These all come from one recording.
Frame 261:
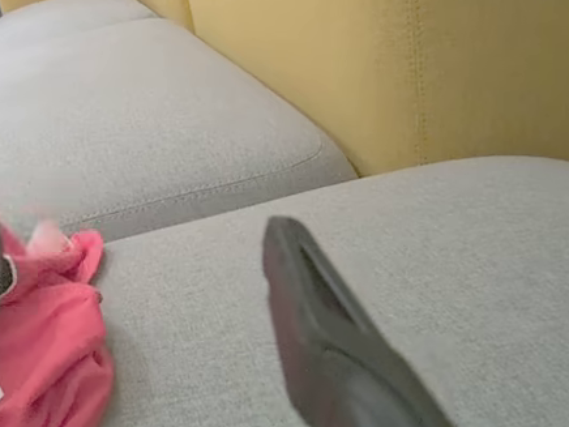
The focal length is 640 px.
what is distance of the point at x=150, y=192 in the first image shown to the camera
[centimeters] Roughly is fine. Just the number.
61

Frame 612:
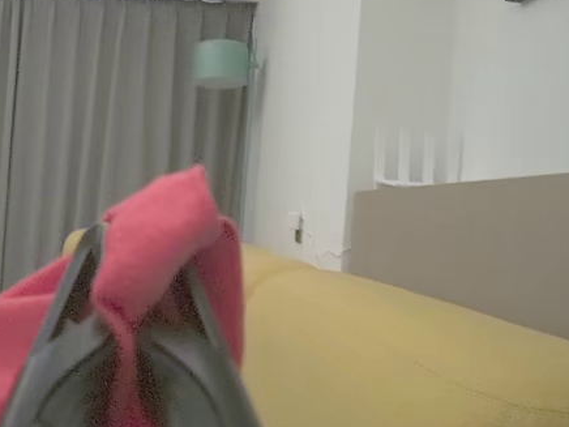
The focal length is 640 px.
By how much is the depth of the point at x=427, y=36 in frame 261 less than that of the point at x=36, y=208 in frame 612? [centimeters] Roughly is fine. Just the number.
288

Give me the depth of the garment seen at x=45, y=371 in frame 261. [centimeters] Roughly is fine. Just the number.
26

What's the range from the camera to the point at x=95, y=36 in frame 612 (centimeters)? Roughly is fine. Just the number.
356

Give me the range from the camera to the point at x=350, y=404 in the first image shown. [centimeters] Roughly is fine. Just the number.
8

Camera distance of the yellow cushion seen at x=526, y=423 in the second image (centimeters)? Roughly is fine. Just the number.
60

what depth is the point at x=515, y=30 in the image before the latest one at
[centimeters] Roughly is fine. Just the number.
60

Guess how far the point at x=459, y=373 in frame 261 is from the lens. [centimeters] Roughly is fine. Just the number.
30

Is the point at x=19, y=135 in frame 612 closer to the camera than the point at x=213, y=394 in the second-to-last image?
nope

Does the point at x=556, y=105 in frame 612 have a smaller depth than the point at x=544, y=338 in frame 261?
nope

